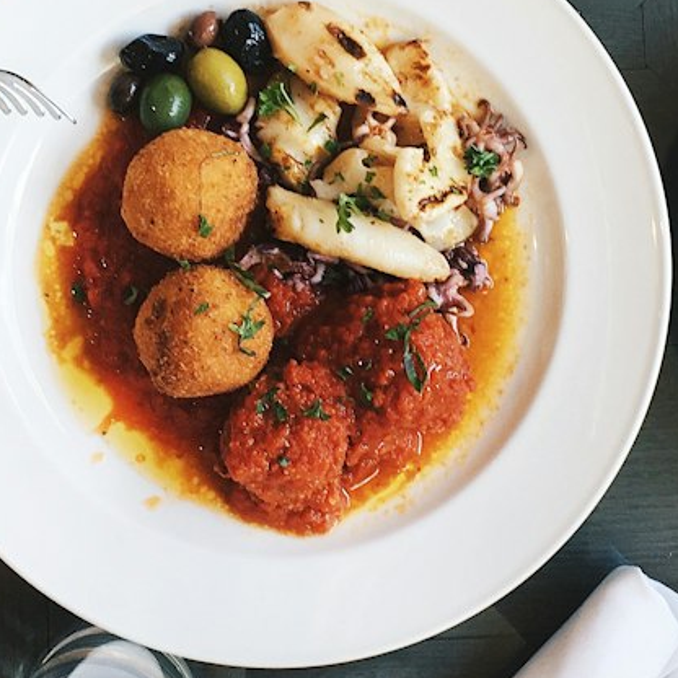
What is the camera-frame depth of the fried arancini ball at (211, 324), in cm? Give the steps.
Opposite edges: (132, 332), (274, 332)
True span parallel to the image plane: about 5.5 cm
Span in the image = 274 - 132 = 142 px
Focal length: about 1520 px
Depth = focal length * true span / span in the image = 1520 * 5.5 / 142 = 58.9 cm
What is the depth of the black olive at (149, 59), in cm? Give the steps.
Opposite edges: (119, 53), (186, 53)
True span parallel to the image plane: about 2.7 cm
Span in the image = 186 - 119 = 67 px
Depth = focal length * true span / span in the image = 1520 * 2.7 / 67 = 61.3 cm
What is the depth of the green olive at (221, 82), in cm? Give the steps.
Opposite edges: (217, 48), (217, 116)
True span parallel to the image plane: about 2.7 cm
Span in the image = 116 - 48 = 68 px
Depth = focal length * true span / span in the image = 1520 * 2.7 / 68 = 60.4 cm
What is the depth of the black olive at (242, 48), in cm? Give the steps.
Opposite edges: (224, 19), (271, 68)
True span parallel to the image plane: about 2.8 cm
Span in the image = sqrt((271 - 224)^2 + (68 - 19)^2) = 68 px
Depth = focal length * true span / span in the image = 1520 * 2.8 / 68 = 62.6 cm
